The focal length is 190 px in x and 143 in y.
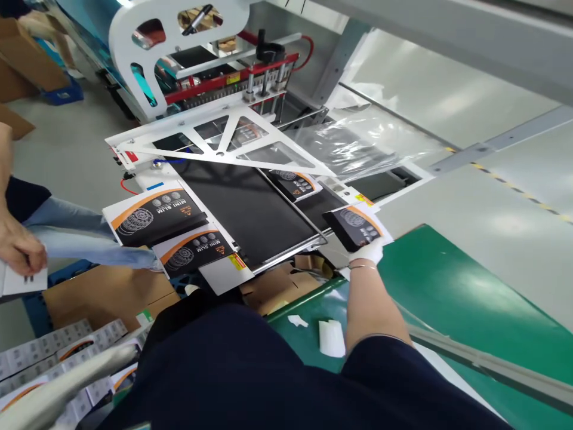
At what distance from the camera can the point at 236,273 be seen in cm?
58.0

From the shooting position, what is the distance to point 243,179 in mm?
709

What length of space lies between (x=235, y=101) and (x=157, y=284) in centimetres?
146.7

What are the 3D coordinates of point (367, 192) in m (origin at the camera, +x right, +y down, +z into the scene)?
(0.398, -0.161, 1.146)

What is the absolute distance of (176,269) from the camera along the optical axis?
0.380 meters

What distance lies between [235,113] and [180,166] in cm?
35.6

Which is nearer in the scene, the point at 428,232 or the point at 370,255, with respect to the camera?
the point at 370,255

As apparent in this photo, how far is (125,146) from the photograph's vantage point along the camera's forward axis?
1.774 ft

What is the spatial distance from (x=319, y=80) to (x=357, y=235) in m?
1.101

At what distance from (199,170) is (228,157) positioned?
0.532 ft

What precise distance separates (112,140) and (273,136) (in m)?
0.603

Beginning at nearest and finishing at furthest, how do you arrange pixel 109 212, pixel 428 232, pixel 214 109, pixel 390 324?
pixel 109 212 → pixel 390 324 → pixel 214 109 → pixel 428 232

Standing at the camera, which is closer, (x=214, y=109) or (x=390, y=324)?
(x=390, y=324)

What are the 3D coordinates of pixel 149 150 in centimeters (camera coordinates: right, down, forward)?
(-50.0, -31.9, 56.7)

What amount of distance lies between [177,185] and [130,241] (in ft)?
1.370

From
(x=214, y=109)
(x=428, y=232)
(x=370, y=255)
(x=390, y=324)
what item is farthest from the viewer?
(x=428, y=232)

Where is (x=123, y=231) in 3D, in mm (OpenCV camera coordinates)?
(-303, 43, 280)

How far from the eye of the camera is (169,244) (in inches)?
15.34

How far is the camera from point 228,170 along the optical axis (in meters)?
0.728

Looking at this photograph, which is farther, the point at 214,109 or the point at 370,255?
the point at 214,109

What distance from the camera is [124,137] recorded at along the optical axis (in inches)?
21.33

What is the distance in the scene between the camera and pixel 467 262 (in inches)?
36.67

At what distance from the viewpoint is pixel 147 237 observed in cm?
31.1
